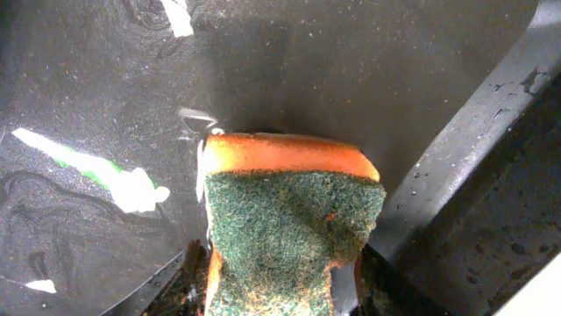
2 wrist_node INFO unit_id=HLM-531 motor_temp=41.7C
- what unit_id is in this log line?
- HLM-531
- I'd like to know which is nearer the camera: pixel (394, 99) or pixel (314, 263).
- pixel (314, 263)
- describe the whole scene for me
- A green and orange sponge is at the bottom centre, between dark gripper fingers. Behind it is a dark, shiny surface with wet-looking smears and bright reflections. A raised dark edge runs diagonally down the right side.
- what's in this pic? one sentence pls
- A close-up of a two-tone sponge, green and orange, between dark gripper fingers over a dark glossy surface.
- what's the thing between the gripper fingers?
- A green and orange sponge is between them.
